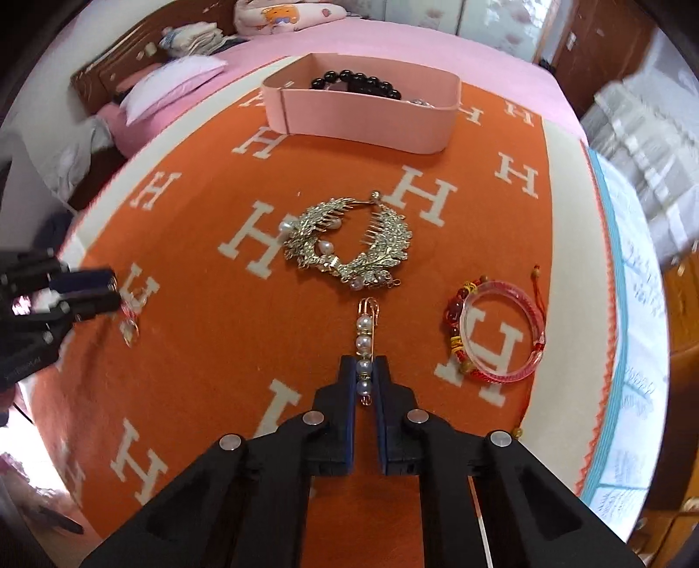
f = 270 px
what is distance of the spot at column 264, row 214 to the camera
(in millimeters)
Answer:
Looks like 167 mm.
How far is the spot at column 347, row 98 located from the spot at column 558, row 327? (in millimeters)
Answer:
Around 226 mm, point to point.
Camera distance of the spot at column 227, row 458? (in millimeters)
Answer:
Depth: 61 mm.
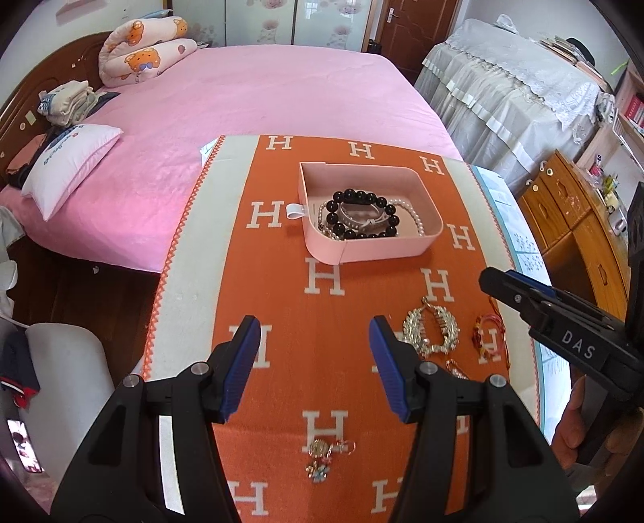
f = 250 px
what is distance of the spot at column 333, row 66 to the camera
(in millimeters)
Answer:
Looks like 1067 mm.
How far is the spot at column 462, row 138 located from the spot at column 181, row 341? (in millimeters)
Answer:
Around 1810 mm, point to point.
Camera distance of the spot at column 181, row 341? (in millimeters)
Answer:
Depth: 224 mm.
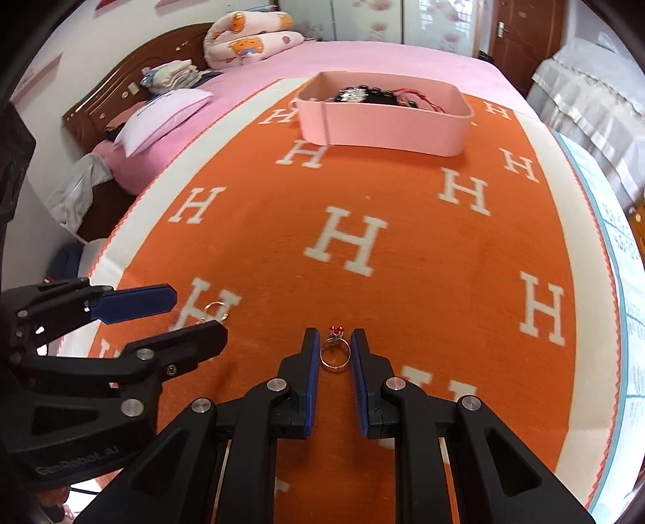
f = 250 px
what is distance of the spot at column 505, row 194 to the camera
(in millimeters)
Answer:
Looks like 177 mm.
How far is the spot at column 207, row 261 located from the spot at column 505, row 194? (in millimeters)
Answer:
Around 259 mm, point to point.
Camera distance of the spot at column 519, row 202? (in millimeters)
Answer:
Depth: 171 mm.
